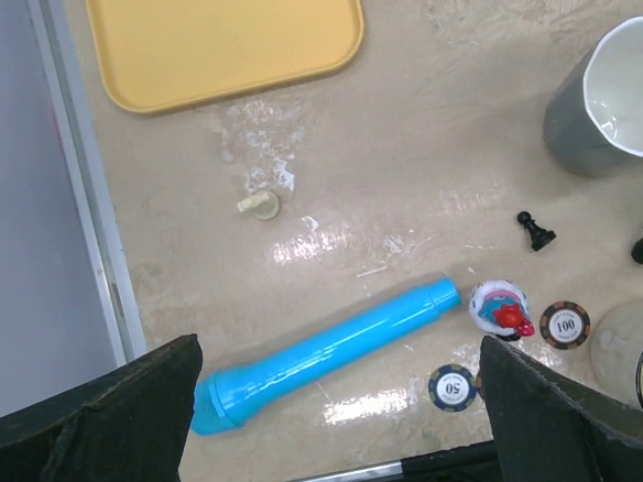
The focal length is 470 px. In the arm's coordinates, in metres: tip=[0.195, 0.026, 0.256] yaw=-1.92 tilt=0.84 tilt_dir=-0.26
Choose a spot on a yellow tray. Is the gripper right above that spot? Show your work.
Yellow tray: pixel (187, 52)
Going straight down, the gripper lands at: (379, 295)
Gap right in the image ≈ -0.162 m
Gap up in the image ≈ 0.202 m
Image right, in the arm's axes = (cos(yaw), sin(yaw)) = (cos(-1.92), sin(-1.92)) = (-0.342, -0.940)
Image up, in the arm's axes = (-sin(yaw), cos(yaw)) = (0.940, -0.342)
Move = gap right × image right + gap up × image up = -0.162 × (-0.342, -0.940) + 0.202 × (0.940, -0.342) = (0.245, 0.083) m
Goal = tip + move = (0.195, 0.026) + (0.245, 0.083) = (0.440, 0.109) m
Length of the move = √(0.245² + 0.083²) = 0.259 m
Lined up (within 0.02 m)? 0.259 ≥ 0.02, so no
